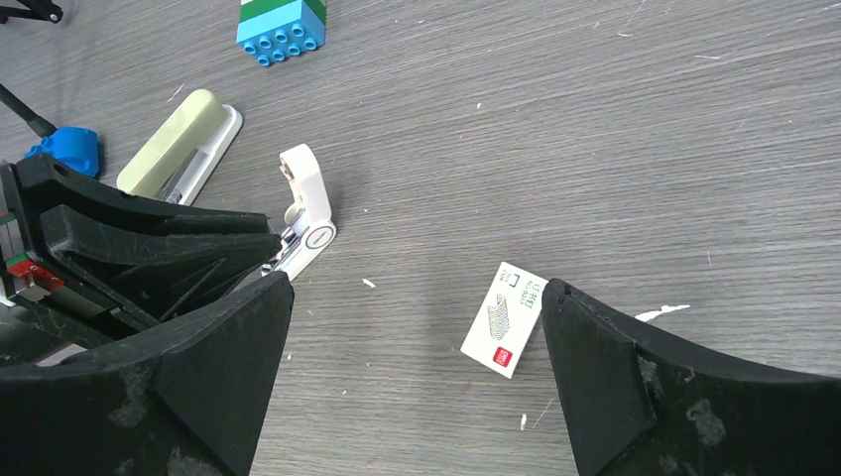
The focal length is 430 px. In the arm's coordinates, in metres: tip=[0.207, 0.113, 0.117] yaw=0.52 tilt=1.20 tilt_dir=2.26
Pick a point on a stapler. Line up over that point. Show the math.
Stapler: pixel (168, 173)
Where the gripper would land: (485, 316)
Error right in the image: about -0.242 m
Error up in the image: about 0.115 m
Image right, in the arm's axes = (cos(yaw), sin(yaw)) = (cos(0.52), sin(0.52)) = (0.868, 0.497)
Image up, in the arm's axes = (-sin(yaw), cos(yaw)) = (-0.497, 0.868)
Move = error right * image right + error up * image up = -0.242 * (0.868, 0.497) + 0.115 * (-0.497, 0.868) = (-0.267, -0.020) m
New position = tip + move = (0.207, 0.113) + (-0.267, -0.020) = (-0.060, 0.093) m
Distance to move = sqrt((-0.267)^2 + (-0.020)^2) = 0.268 m
Lined up to begin with (within 0.02 m)? 0.268 >= 0.02, so no
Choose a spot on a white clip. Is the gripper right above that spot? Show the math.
White clip: pixel (307, 233)
Where the gripper would land: (485, 316)
Error right in the image: about -0.112 m
Error up in the image: about 0.055 m
Image right, in the arm's axes = (cos(yaw), sin(yaw)) = (cos(0.52), sin(0.52)) = (0.868, 0.497)
Image up, in the arm's axes = (-sin(yaw), cos(yaw)) = (-0.497, 0.868)
Move = error right * image right + error up * image up = -0.112 * (0.868, 0.497) + 0.055 * (-0.497, 0.868) = (-0.125, -0.008) m
New position = tip + move = (0.207, 0.113) + (-0.125, -0.008) = (0.082, 0.105) m
Distance to move = sqrt((-0.125)^2 + (-0.008)^2) = 0.125 m
Lined up (within 0.02 m)? 0.125 >= 0.02, so no
